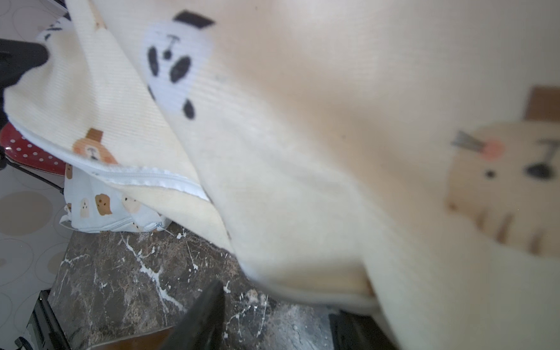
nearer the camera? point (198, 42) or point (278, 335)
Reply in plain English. Of point (198, 42) and point (278, 335), the shallower in depth is point (198, 42).
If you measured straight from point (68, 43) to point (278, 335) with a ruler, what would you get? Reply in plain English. The Euclidean distance from point (68, 43) to point (278, 335) measures 246 millimetres.
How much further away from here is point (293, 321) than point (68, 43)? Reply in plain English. Point (293, 321) is farther from the camera than point (68, 43) by 43 millimetres.
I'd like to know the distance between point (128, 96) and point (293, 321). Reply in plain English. Point (293, 321) lies at a distance from point (128, 96) of about 186 millimetres.
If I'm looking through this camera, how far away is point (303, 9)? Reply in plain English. Seen from the camera, point (303, 9) lies at a depth of 72 millimetres.
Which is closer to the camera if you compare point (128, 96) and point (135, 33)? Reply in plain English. Of point (128, 96) and point (135, 33), the camera is closer to point (135, 33).
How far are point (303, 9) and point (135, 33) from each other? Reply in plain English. From point (303, 9) to point (135, 33) it is 59 millimetres.
